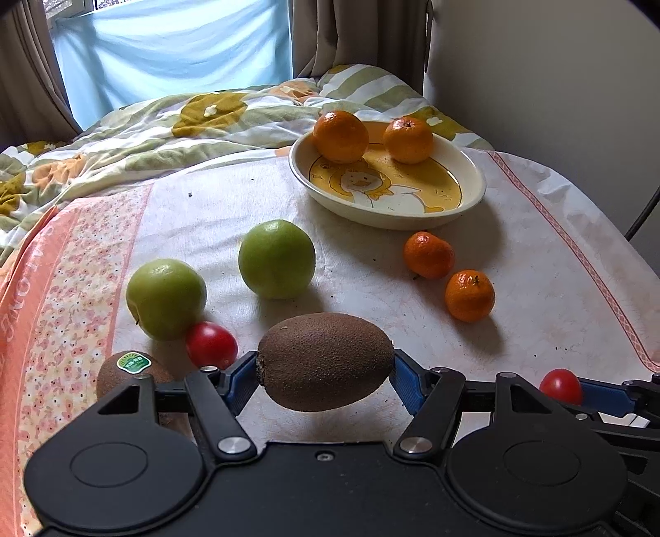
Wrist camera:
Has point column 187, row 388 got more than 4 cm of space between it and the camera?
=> Yes
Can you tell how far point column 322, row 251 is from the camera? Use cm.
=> 24.9 cm
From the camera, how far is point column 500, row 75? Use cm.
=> 74.8 cm
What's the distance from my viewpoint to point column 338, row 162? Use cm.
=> 31.4 cm
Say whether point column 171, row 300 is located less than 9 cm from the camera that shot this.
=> No
